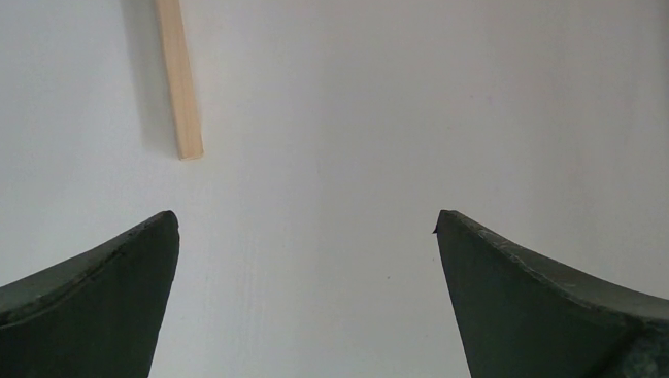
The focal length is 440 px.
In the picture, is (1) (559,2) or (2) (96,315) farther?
(1) (559,2)

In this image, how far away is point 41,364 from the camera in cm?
7.3

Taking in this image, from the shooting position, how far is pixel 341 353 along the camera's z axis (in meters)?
0.296

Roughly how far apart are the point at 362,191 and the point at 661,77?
1.055ft

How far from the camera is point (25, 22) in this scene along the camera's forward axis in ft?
0.744

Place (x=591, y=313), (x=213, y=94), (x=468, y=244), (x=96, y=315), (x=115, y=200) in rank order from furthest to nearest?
(x=213, y=94) > (x=115, y=200) > (x=468, y=244) > (x=96, y=315) > (x=591, y=313)

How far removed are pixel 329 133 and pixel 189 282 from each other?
128 mm

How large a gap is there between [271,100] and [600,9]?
0.310 meters

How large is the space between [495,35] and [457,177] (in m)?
0.118

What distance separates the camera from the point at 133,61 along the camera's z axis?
24.7cm

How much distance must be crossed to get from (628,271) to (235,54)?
37.3 centimetres

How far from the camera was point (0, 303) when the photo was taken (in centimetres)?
7.4

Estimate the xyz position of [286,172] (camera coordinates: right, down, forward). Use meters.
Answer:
(-0.031, -0.011, 0.282)

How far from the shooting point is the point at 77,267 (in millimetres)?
94

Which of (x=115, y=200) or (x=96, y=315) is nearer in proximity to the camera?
(x=96, y=315)

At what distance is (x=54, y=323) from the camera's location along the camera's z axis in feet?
0.250

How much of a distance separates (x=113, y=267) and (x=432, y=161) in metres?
0.257

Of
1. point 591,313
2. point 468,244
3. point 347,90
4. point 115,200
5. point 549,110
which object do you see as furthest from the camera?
point 549,110

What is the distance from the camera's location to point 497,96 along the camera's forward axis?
0.345 m

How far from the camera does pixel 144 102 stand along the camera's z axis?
250mm

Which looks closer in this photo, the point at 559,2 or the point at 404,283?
the point at 404,283

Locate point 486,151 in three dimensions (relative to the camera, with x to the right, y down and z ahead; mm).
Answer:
(115, -29, 341)

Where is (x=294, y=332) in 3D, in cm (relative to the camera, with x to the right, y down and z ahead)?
(-2.6, 9.1, 28.4)
